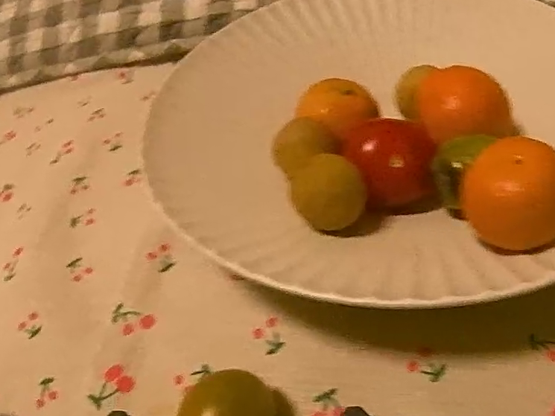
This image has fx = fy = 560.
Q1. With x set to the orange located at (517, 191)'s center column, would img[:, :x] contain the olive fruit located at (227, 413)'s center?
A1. yes

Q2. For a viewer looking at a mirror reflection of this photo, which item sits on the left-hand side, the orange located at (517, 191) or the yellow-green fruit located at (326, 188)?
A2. the orange

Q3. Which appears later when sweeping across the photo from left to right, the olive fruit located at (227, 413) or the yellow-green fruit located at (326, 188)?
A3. the yellow-green fruit

